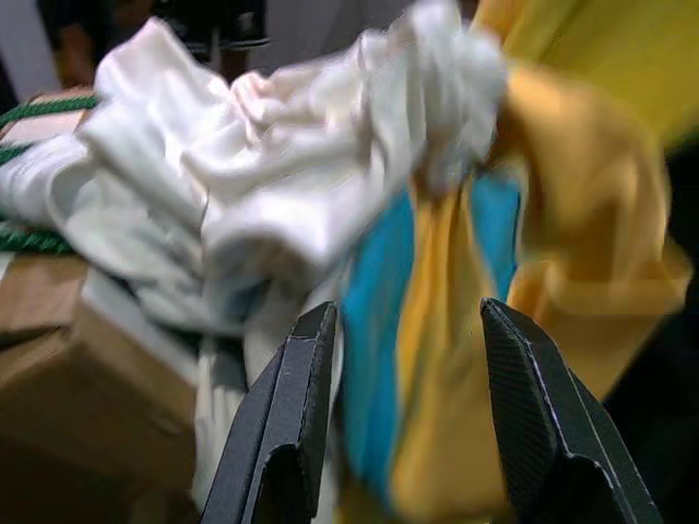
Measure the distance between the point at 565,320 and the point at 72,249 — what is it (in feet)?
0.509

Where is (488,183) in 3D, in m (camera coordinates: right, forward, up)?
(0.045, 0.150, 0.025)

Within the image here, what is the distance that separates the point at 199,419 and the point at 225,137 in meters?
0.108

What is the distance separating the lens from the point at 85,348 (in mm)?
127

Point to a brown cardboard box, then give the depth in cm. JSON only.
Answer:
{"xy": [67, 372], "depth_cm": 12.6}

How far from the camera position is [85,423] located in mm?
140

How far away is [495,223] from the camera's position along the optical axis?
0.476 feet

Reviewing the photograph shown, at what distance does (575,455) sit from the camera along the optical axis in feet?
0.214

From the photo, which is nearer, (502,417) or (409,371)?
(502,417)

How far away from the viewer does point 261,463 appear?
0.065 metres

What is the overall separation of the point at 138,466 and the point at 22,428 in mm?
48

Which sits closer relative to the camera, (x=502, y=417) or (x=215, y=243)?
(x=502, y=417)

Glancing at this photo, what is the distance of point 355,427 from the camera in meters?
0.123

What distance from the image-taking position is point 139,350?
14.9 centimetres

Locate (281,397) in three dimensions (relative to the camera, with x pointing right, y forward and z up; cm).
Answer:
(-1.2, 7.6, -2.4)

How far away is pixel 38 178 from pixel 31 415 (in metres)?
0.074

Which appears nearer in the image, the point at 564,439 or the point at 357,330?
the point at 564,439

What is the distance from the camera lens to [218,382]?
0.564ft
